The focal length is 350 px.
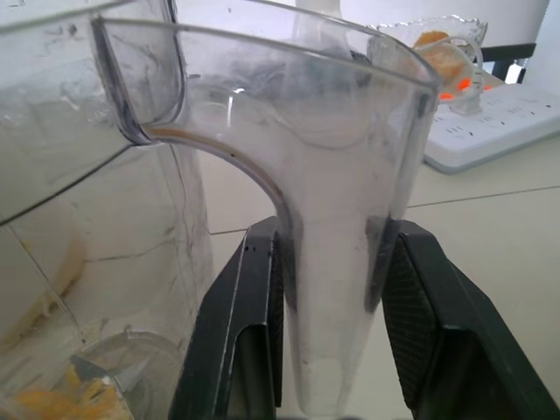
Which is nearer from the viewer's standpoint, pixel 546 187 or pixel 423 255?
pixel 423 255

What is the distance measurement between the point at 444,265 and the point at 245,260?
0.040 metres

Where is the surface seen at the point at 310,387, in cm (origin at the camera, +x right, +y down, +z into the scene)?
(1.0, 5.2, 9.9)

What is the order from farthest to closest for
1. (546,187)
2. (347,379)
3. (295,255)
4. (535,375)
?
(546,187), (347,379), (295,255), (535,375)

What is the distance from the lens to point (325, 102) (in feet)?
0.302

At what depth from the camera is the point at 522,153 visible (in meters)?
0.344

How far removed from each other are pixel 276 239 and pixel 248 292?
0.055ft

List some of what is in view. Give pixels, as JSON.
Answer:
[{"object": "jar handle", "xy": [337, 262]}]

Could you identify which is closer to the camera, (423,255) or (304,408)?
(423,255)

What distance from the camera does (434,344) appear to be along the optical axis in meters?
0.060

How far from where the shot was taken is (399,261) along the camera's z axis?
7.3 centimetres

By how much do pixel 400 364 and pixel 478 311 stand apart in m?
0.021

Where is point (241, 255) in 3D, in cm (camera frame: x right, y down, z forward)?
(-0.7, 1.0, 7.2)

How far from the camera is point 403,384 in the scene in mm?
71

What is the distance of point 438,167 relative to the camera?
12.84 inches

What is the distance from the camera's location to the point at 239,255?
0.072 metres

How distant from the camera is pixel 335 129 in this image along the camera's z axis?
0.287 feet
